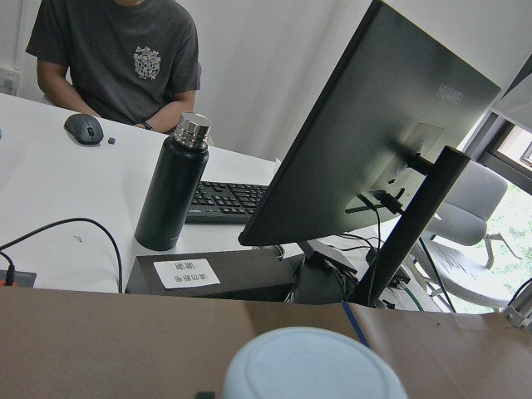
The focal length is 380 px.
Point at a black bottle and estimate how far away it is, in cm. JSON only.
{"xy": [184, 155], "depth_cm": 55.3}
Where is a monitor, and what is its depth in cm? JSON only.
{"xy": [400, 96], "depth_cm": 47.4}
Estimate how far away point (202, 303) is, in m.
0.43
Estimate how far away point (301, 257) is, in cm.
76.2
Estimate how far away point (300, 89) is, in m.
2.06
